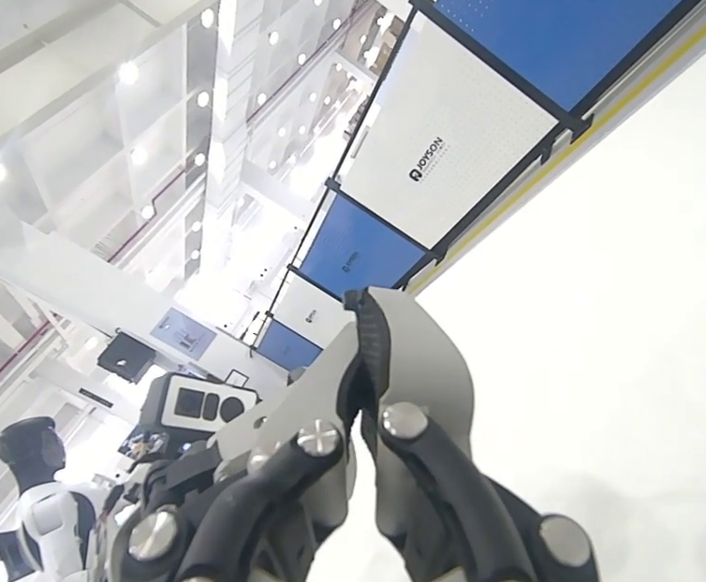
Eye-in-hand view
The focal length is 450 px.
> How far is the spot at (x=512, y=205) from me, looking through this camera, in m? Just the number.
2.450
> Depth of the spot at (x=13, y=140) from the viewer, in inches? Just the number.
212.8
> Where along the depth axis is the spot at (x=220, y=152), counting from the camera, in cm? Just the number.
769.0
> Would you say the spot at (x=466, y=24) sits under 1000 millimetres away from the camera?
no
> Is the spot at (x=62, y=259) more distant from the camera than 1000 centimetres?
no
